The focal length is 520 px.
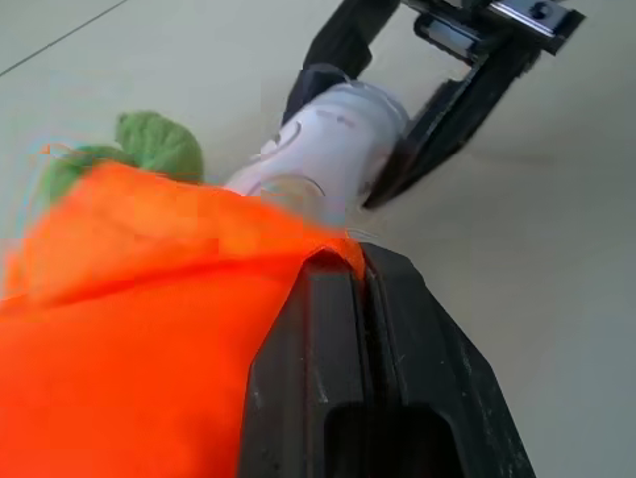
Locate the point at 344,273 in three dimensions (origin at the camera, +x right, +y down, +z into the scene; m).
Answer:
(0.004, 0.005, 0.081)

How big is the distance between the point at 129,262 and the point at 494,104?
13.4cm

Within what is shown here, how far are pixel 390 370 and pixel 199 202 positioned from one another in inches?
2.82

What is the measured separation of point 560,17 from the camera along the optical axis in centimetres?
16.1

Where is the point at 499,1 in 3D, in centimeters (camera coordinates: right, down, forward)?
(6.0, -7.8, 16.8)

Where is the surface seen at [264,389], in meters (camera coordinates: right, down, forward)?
(-0.007, 0.019, 0.065)

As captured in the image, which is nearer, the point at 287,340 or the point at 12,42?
the point at 287,340

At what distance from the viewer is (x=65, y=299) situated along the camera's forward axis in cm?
11.9

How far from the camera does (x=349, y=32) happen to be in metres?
0.20

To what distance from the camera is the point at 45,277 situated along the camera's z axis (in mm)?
125

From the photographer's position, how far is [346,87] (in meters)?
0.18

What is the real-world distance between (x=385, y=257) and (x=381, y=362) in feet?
0.08

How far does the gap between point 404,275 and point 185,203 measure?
2.49 inches

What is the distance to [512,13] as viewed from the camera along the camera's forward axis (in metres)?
0.17

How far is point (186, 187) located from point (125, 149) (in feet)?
0.27

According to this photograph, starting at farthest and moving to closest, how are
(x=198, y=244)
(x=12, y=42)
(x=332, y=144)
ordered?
(x=12, y=42) > (x=332, y=144) > (x=198, y=244)

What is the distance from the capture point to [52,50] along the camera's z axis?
13.22 inches

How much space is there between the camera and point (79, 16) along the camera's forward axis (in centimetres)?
37.5

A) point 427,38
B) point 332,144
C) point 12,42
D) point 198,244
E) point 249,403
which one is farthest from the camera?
point 12,42

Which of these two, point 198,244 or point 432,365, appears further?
point 198,244

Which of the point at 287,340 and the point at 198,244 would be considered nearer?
the point at 287,340

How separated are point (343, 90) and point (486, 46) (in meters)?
0.05

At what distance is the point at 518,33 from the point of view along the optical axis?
170 mm
